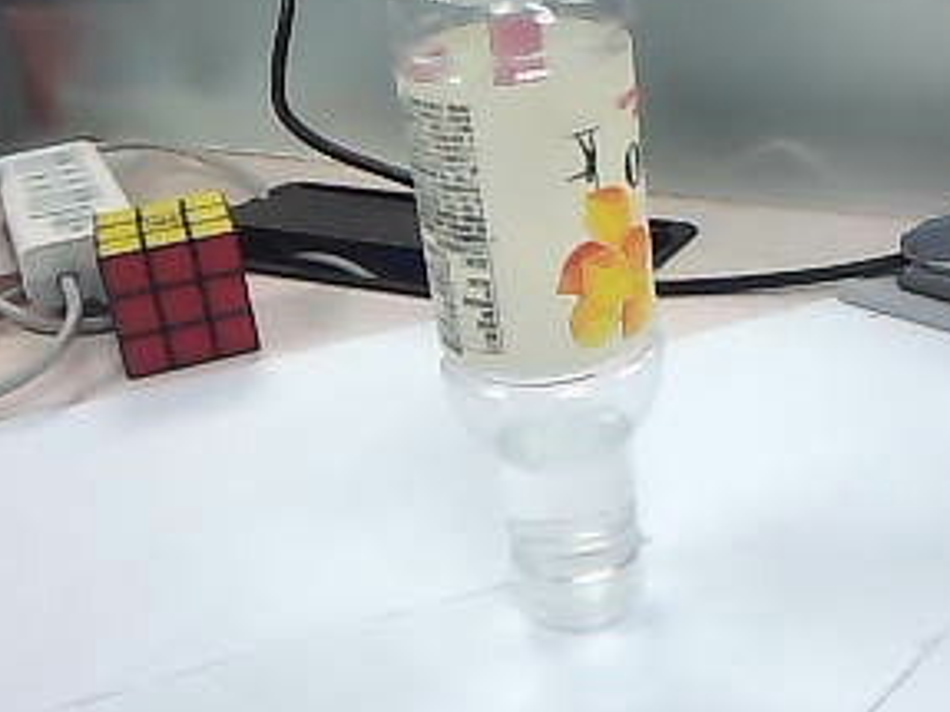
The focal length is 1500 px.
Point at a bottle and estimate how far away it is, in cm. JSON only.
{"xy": [518, 84], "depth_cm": 37.6}
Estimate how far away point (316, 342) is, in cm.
66.5
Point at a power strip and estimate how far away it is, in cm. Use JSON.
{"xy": [54, 187], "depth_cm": 77.1}
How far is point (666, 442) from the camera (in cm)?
55.4
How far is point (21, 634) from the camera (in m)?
0.48
